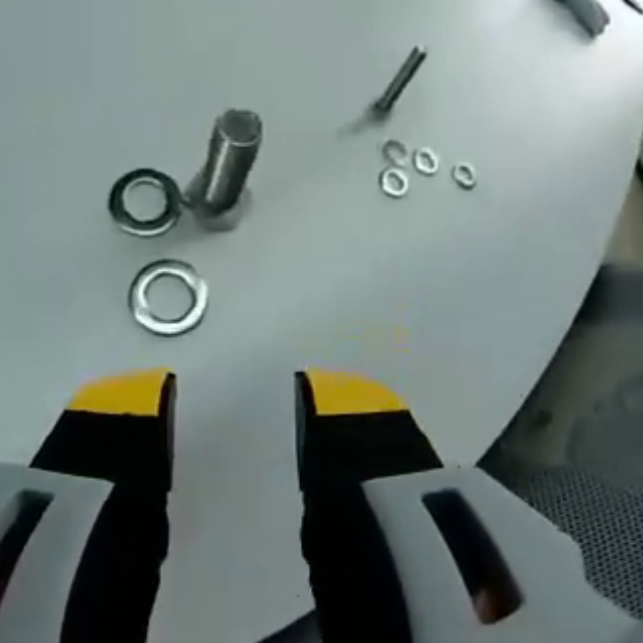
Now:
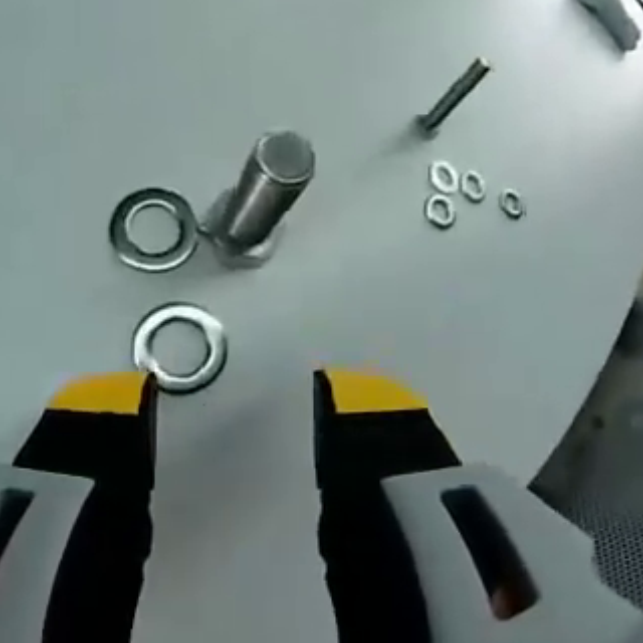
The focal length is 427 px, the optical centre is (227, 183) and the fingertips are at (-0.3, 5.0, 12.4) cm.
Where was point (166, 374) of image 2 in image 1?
[158, 322]
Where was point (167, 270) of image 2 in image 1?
[157, 234]
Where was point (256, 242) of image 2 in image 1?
[228, 206]
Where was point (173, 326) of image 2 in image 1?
[163, 280]
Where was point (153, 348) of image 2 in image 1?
[147, 298]
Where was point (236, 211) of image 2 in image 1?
[209, 180]
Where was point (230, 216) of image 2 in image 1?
[205, 184]
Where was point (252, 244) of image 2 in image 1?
[225, 208]
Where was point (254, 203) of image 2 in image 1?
[221, 170]
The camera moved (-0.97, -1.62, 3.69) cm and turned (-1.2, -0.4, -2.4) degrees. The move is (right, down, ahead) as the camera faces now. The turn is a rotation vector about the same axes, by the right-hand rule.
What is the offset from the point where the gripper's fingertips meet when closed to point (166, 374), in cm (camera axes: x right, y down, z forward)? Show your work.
In image 1: (158, 322)
Lens distortion: too large to triangulate
Estimated depth ~ 15.1 cm
Right of the camera ~ -2.4 cm
Down from the camera ~ 7.3 cm
Offset = (right, down, depth) - fingertips = (-2.4, 7.3, 15.1) - (-0.3, 5.0, 12.4) = (-2.1, 2.3, 2.7) cm
Between the fingers? no
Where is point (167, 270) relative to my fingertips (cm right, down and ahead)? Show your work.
In image 1: (157, 234)
Lens distortion: small
With the camera's turn undone = (157, 234) rotated by (1.2, 0.4, 2.4) degrees = (158, 222)
Shift in y = 222 - 270 = -48 px
Pixels from centre = 222 - 183 = 39 px
Depth = (focal length * move down - pixels from centre * move ahead) / shift = (427 * (-1.62) - 39 * 3.69) / (-48) = (-691.74 - 143.91) / (-48) = -835.65 / (-48) = 17.4 cm
Right of the camera = (x - centre x) * depth / focal length = (167 - 227) * 17.4 / 427 = -2.4 cm
Down from the camera = (y - centre y) * depth / focal length = (270 - 183) * 17.4 / 427 = 3.5 cm
Offset = (right, down, depth) - fingertips = (-2.4, 3.5, 17.4) - (-0.3, 5.0, 12.4) = (-2.1, -1.5, 5.0) cm
Between the fingers? no
